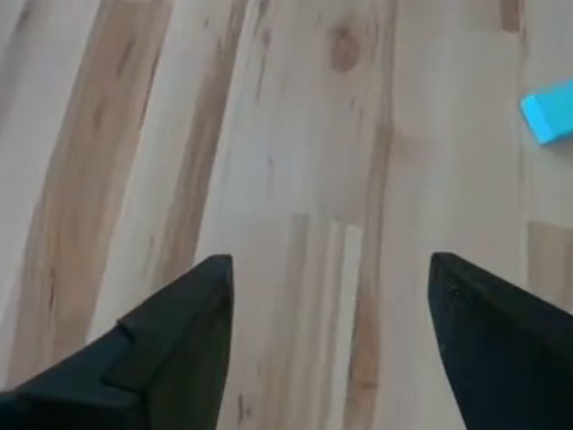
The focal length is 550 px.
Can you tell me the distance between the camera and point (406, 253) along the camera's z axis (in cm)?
30.4

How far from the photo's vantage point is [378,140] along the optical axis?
32.1cm

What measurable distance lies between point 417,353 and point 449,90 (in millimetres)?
159

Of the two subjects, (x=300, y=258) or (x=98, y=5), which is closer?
(x=300, y=258)

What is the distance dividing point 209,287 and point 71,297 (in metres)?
0.219

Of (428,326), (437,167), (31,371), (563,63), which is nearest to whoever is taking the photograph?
(31,371)

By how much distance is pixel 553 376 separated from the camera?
0.217ft

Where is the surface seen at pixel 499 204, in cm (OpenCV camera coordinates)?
(12.4, -0.6, 31.7)

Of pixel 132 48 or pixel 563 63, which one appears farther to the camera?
pixel 563 63

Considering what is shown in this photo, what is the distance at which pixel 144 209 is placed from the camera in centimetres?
29.8

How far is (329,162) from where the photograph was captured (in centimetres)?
31.4

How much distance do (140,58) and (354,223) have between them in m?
0.160

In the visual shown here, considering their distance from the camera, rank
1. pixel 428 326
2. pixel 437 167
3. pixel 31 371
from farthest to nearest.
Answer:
1. pixel 437 167
2. pixel 428 326
3. pixel 31 371

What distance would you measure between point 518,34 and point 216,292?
33.5 cm

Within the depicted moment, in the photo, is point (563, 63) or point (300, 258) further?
point (563, 63)

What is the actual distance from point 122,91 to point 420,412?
0.240 metres

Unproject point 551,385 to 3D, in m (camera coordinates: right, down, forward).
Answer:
(0.032, 0.021, 0.067)

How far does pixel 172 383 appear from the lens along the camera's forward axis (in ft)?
0.220

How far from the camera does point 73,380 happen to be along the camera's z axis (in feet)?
0.199

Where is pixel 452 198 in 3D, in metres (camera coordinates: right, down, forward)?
(0.096, -0.010, 0.315)

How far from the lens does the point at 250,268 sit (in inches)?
11.59

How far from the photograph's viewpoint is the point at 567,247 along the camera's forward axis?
313mm

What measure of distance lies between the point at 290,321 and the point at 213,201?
7.7 cm
